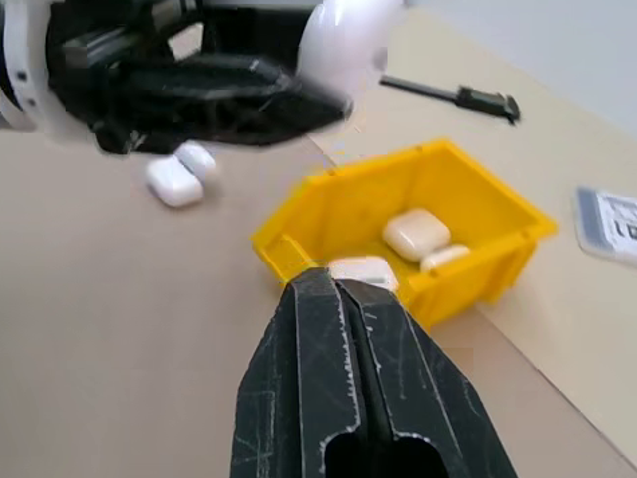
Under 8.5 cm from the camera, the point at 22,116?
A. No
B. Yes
A

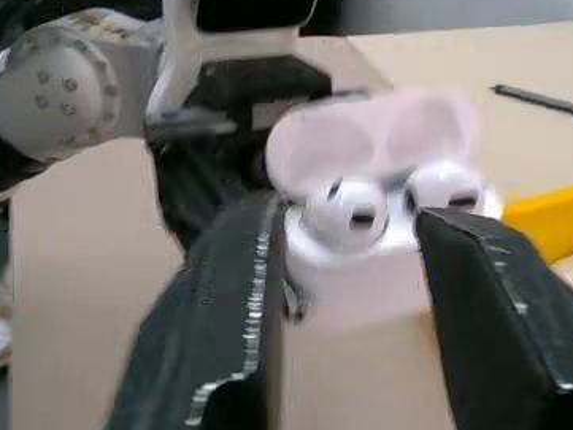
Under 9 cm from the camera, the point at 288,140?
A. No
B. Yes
A

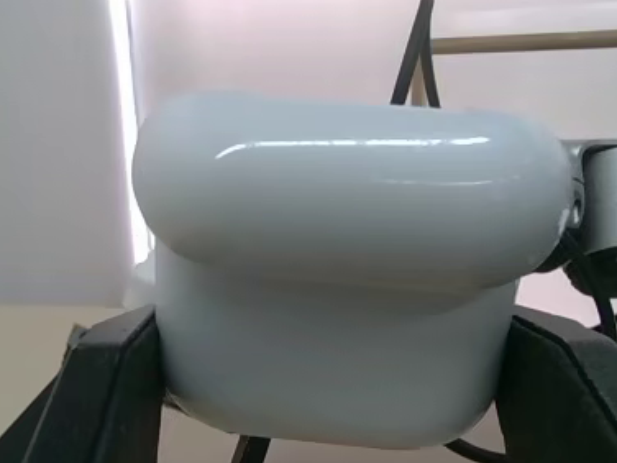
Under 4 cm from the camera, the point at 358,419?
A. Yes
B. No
B

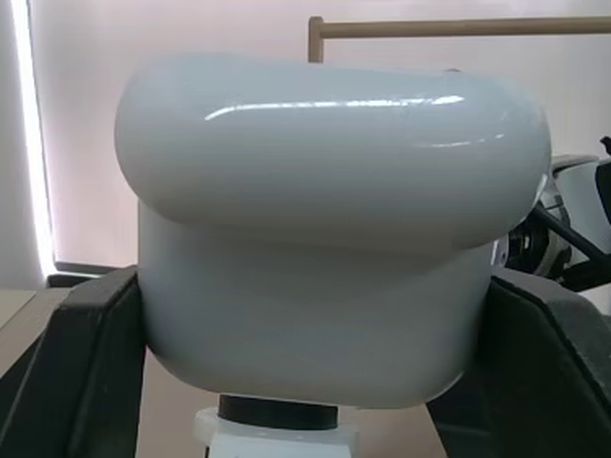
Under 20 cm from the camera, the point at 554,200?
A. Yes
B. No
B

